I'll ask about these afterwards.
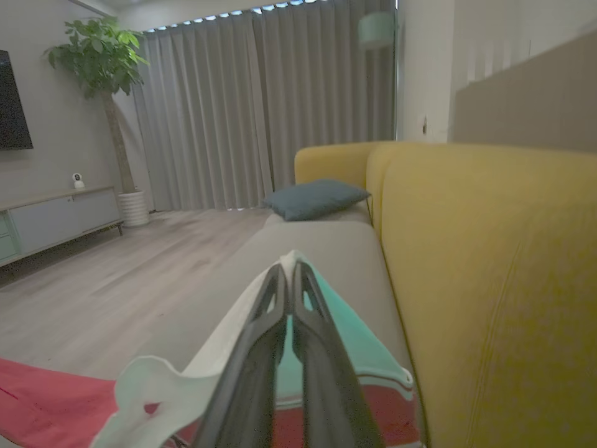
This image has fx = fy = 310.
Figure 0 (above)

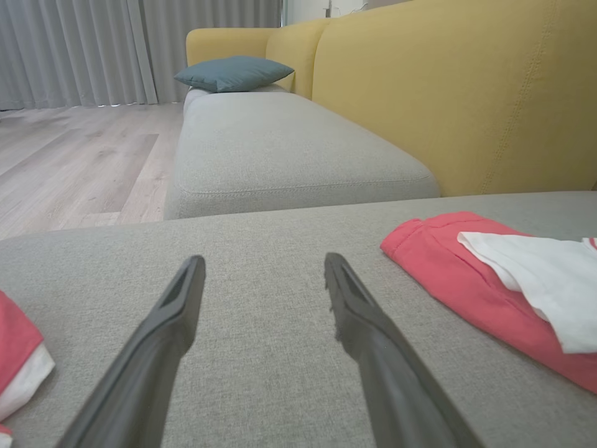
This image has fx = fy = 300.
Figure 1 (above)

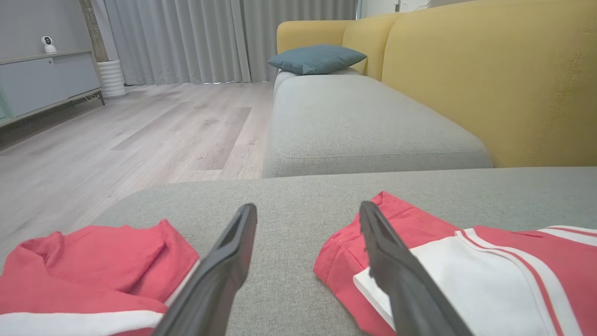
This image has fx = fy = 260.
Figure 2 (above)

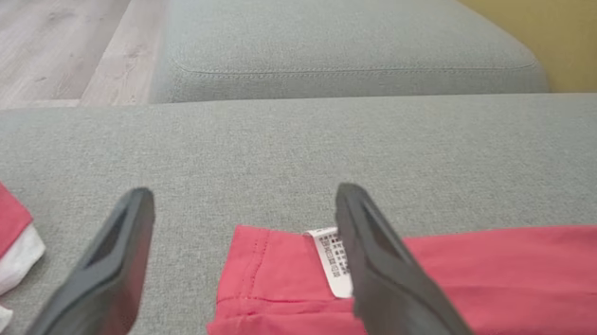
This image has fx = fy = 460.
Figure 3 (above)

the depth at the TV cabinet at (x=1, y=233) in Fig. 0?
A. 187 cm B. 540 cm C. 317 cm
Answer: A
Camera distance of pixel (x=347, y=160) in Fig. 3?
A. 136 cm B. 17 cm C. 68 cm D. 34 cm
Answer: D
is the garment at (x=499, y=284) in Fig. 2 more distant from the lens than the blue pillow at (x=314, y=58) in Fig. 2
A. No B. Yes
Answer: A
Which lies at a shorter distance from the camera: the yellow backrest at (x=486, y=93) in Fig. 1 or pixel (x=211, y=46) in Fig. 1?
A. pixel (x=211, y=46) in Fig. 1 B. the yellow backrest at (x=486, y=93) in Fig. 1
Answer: B
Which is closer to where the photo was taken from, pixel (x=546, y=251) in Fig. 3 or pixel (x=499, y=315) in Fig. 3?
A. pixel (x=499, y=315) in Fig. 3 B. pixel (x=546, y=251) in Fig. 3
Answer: A
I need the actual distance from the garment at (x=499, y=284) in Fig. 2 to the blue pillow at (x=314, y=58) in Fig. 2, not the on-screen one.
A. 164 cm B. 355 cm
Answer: A
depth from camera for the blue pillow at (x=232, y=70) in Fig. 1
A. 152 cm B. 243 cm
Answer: A
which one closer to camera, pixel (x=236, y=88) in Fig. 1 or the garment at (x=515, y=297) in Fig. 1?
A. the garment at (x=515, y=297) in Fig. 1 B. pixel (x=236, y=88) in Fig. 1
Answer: A
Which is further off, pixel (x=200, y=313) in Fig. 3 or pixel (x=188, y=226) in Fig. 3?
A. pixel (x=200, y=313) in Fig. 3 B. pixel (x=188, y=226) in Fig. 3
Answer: B
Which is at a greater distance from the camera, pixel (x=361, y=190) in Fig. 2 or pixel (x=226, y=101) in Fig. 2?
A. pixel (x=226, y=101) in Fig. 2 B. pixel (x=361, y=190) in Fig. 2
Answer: A
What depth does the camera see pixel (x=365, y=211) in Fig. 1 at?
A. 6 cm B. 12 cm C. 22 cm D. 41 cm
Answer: D
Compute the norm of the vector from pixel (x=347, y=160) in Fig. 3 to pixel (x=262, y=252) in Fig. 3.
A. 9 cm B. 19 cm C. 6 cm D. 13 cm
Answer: D
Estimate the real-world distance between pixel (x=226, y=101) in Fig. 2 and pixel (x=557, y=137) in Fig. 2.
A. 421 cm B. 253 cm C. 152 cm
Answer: B
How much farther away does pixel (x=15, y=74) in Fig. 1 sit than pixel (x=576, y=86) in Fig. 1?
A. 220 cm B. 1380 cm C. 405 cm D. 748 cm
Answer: A
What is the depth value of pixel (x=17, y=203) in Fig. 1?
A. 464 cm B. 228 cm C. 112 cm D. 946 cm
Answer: C
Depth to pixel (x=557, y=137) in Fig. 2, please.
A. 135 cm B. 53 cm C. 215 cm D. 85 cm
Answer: B
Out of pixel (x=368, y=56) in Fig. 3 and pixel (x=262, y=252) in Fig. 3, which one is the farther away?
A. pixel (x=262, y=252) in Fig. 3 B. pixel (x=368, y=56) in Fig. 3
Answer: B
